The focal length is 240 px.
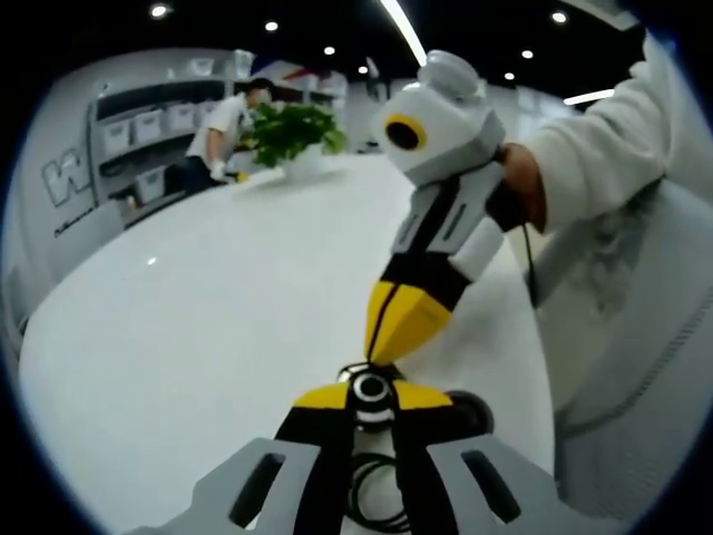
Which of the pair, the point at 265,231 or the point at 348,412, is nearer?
the point at 348,412

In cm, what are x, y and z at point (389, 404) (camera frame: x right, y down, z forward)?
(1.3, 6.8, 11.0)

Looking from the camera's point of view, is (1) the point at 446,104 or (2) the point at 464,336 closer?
(1) the point at 446,104

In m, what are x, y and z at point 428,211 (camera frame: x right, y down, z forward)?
(0.042, -0.042, 0.151)

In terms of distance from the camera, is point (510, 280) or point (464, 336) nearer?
point (464, 336)

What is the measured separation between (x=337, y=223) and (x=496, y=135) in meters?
0.305

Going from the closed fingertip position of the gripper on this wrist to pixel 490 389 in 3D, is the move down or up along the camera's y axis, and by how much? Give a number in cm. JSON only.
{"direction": "down", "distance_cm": 2.1}

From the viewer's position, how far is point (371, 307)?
0.146m

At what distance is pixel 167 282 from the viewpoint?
9.91 inches

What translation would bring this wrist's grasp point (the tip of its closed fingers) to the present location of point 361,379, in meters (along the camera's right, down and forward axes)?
(-0.005, 0.000, 0.006)

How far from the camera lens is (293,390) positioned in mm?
139

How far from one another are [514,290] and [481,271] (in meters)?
0.150

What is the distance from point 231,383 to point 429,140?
0.209 meters

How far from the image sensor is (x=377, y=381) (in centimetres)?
12.1

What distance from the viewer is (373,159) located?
1267 mm

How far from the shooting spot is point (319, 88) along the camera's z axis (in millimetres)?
2803

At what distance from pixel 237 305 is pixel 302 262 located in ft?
0.321

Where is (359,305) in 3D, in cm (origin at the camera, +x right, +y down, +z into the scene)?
(-0.5, 2.9, 21.2)

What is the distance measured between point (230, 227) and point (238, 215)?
0.079 metres

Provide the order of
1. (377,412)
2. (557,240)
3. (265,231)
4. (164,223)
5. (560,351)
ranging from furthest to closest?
(164,223) → (265,231) → (557,240) → (560,351) → (377,412)

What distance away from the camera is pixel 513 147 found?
0.427ft

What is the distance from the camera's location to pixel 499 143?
11.4cm

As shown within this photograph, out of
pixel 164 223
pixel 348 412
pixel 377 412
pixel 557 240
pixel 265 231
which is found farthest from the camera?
pixel 164 223

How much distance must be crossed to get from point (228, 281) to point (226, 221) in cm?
27.8

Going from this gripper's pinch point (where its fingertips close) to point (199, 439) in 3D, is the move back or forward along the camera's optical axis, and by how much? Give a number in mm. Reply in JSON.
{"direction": "back", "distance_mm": 20}

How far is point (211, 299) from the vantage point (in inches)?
8.70

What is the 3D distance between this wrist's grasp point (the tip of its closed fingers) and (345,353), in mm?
54
